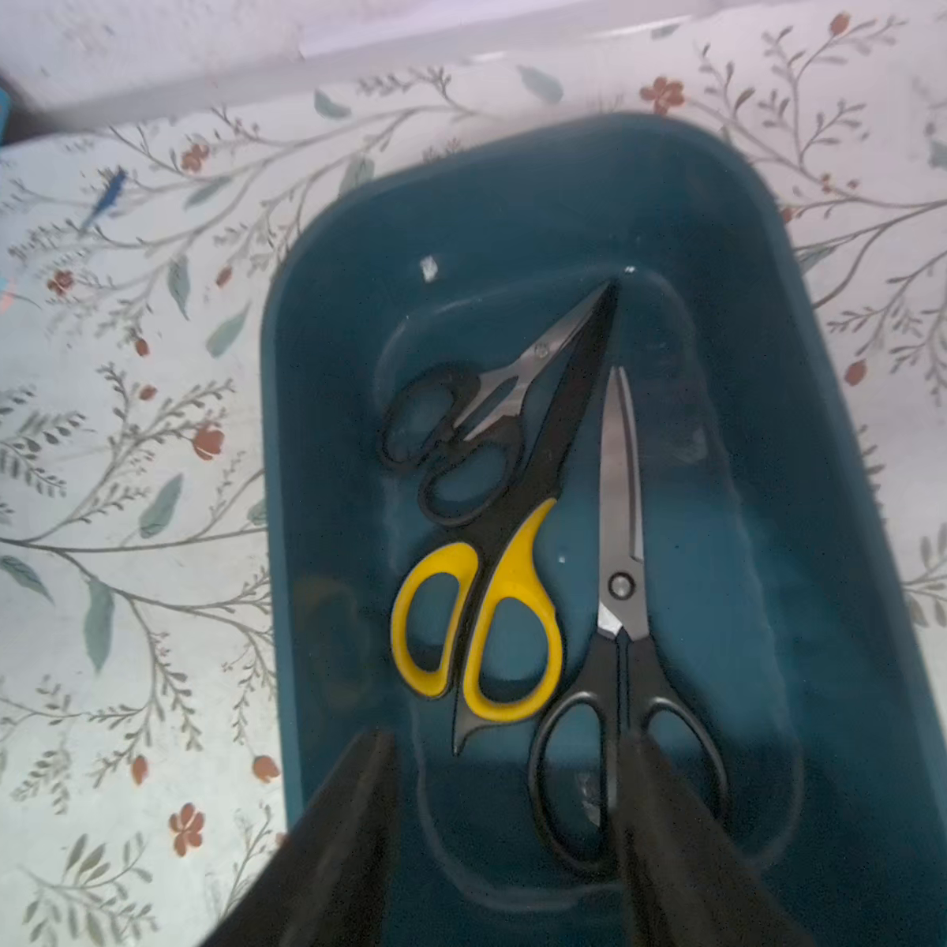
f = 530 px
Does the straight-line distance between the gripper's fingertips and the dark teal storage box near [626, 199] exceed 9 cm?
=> yes
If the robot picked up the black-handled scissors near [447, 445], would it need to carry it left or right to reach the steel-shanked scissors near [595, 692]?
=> right
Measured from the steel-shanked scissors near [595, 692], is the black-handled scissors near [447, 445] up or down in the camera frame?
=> up
